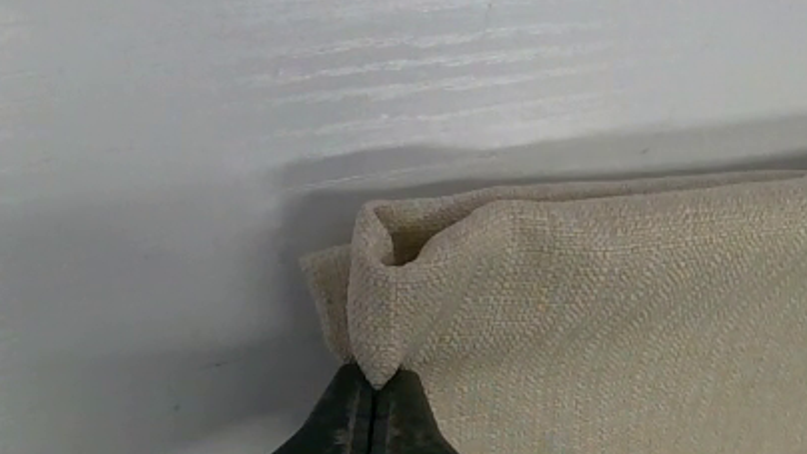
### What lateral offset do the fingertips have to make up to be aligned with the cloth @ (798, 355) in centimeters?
10.4 cm to the right.

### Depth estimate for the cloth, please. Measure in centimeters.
19.8 cm or so.

